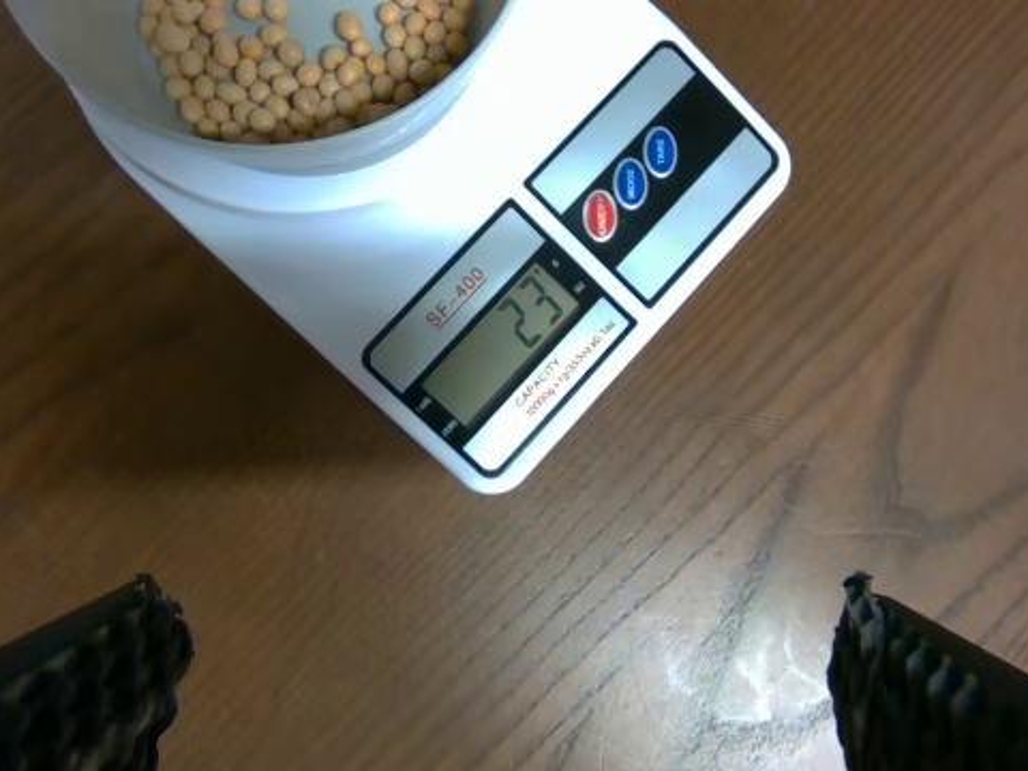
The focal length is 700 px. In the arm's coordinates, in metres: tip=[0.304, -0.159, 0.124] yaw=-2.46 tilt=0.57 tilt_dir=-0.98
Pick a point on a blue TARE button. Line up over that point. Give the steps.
Blue TARE button: pixel (660, 146)
Going straight down, the gripper lands at: (490, 537)
Error right in the picture ≈ 0.052 m
Error up in the picture ≈ 0.124 m
Picture right, in the arm's axes = (cos(yaw), sin(yaw)) = (cos(-2.46), sin(-2.46)) = (-0.777, -0.630)
Picture up, in the arm's axes = (-sin(yaw), cos(yaw)) = (0.630, -0.777)
Move = error right · picture right + error up · picture up = 0.052 · (-0.777, -0.630) + 0.124 · (0.630, -0.777) = (0.038, -0.129) m
Goal = tip + move = (0.304, -0.159) + (0.038, -0.129) = (0.342, -0.288) m
Length of the move = √(0.038² + (-0.129)²) = 0.134 m
Lined up before the move (within 0.02 m)? 0.134 ≥ 0.02, so no
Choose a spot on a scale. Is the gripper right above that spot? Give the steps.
Scale: pixel (478, 266)
Going straight down, the gripper lands at: (490, 537)
Error right in the picture ≈ -0.004 m
Error up in the picture ≈ 0.083 m
Picture right, in the arm's axes = (cos(yaw), sin(yaw)) = (cos(-2.46), sin(-2.46)) = (-0.777, -0.630)
Picture up, in the arm's axes = (-sin(yaw), cos(yaw)) = (0.630, -0.777)
Move = error right · picture right + error up · picture up = -0.004 · (-0.777, -0.630) + 0.083 · (0.630, -0.777) = (0.055, -0.062) m
Goal = tip + move = (0.304, -0.159) + (0.055, -0.062) = (0.359, -0.221) m
Length of the move = √(0.055² + (-0.062)²) = 0.083 m
Lined up (within 0.02 m)? 0.083 ≥ 0.02, so no
